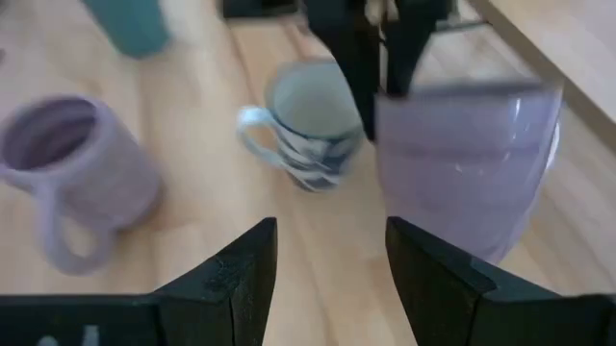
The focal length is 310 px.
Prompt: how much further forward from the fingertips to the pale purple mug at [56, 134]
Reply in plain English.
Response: The approach depth from the fingertips to the pale purple mug at [56, 134] is about 0.162 m.

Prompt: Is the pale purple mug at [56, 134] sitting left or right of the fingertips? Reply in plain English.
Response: From the hand's current position, the pale purple mug at [56, 134] is to the left.

